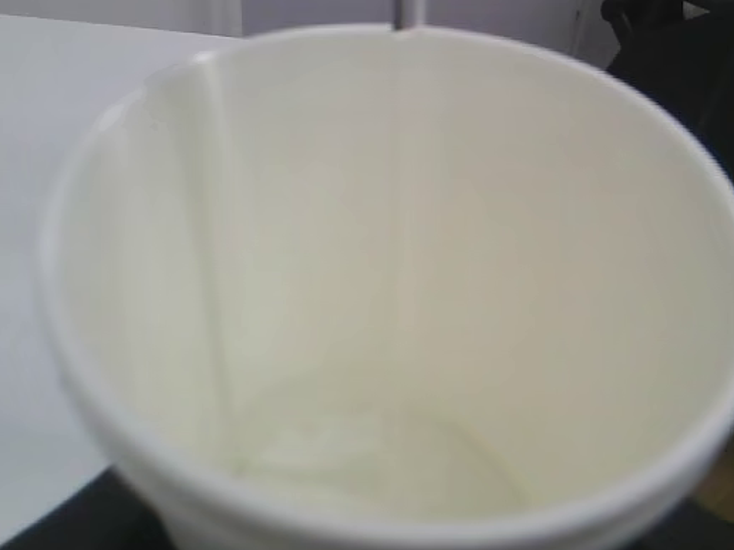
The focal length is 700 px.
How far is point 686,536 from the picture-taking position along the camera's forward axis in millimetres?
70

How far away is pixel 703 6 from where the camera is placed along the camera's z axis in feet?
3.013

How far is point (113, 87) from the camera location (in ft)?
1.792

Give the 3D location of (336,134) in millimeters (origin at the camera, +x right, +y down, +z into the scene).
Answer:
(-5, -23, 113)

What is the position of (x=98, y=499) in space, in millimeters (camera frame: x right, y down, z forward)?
(-29, 25, 77)

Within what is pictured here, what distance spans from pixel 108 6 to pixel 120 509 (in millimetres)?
959

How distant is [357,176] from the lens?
0.391 ft

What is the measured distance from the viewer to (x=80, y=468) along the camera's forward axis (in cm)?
27.9

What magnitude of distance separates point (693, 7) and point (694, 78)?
126mm

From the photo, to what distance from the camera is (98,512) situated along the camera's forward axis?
7.5 cm

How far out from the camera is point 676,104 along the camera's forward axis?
977 mm

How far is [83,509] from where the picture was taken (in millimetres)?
75

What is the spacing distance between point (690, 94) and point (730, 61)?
7.6 cm

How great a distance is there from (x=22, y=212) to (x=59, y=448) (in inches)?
7.16

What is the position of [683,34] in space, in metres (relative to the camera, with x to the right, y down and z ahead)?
(0.432, -0.328, 0.964)

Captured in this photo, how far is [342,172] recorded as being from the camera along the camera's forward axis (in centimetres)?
11.8
